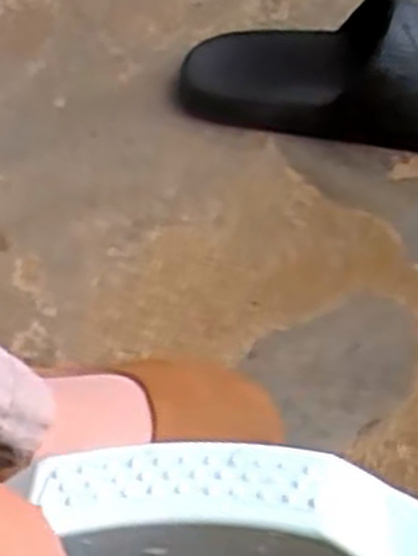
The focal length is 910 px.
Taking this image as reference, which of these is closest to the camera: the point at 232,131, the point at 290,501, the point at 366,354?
the point at 290,501

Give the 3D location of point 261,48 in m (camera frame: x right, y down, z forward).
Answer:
(0.037, -0.163, 0.637)

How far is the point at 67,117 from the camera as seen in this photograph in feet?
2.127

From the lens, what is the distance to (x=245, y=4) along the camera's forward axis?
0.710 m

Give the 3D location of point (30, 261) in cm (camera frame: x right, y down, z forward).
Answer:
(-10.8, -1.1, 56.9)

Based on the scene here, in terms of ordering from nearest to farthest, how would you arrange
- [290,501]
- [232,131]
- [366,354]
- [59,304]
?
[290,501] < [366,354] < [59,304] < [232,131]

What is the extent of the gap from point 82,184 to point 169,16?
0.634ft

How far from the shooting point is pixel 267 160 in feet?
1.966

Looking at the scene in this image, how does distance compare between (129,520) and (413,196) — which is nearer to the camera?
(129,520)

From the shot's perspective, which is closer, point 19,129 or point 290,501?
point 290,501

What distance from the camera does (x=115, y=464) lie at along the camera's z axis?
0.298 meters

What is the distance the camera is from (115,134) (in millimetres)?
628

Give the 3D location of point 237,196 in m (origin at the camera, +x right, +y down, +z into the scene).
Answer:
(0.018, -0.052, 0.580)

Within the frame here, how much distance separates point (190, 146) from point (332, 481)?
14.29 inches

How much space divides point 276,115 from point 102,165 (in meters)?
0.120

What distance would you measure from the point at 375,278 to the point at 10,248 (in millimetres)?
225

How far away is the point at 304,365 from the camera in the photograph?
497mm

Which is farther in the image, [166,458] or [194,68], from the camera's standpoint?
[194,68]

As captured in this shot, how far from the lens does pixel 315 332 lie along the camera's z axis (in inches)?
19.88

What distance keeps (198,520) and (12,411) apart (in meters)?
0.110

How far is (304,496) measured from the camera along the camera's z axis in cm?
28.1

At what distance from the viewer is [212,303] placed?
526 mm

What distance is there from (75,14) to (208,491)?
1.748 feet
